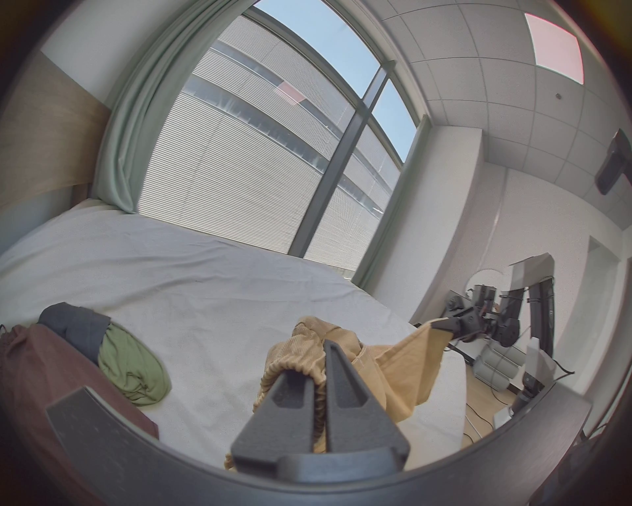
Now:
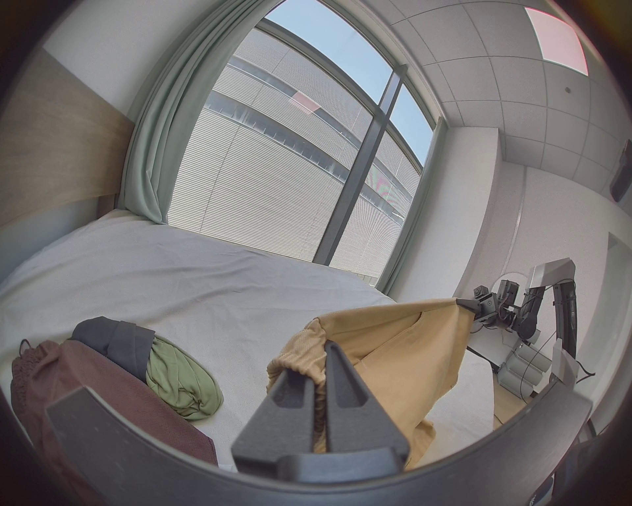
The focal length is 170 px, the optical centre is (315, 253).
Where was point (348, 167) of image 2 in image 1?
[329, 160]
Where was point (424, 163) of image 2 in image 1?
[404, 159]
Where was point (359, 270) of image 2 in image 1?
[335, 263]
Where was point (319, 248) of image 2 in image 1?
[295, 240]
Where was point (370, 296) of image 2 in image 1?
[343, 289]
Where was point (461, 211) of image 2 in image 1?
[439, 208]
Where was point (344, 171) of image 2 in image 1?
[321, 162]
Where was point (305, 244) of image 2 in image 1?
[283, 236]
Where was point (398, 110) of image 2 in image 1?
[383, 106]
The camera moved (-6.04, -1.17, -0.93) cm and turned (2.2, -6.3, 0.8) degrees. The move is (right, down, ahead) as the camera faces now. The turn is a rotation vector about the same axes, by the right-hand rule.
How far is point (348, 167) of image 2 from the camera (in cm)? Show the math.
Match in image 1: (329, 160)
Lens distortion: too large to triangulate
Estimated depth ≈ 150.3 cm
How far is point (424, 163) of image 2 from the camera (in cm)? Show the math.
Match in image 1: (404, 159)
Lens distortion: too large to triangulate
Estimated depth ≈ 190.3 cm
